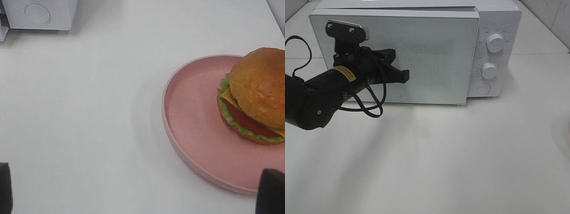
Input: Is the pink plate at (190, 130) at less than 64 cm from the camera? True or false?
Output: true
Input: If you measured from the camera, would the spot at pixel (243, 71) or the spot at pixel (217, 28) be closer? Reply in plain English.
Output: The nearer one is the spot at pixel (243, 71).
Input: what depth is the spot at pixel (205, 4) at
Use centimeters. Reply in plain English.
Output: Approximately 50.3 cm.
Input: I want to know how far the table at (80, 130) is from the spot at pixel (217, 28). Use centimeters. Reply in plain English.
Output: It's about 21.3 cm.
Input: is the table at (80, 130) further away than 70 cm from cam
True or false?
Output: false
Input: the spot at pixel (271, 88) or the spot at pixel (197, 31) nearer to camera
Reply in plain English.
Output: Looks like the spot at pixel (271, 88).
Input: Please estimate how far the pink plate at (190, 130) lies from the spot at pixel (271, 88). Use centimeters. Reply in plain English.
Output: About 8.2 cm.
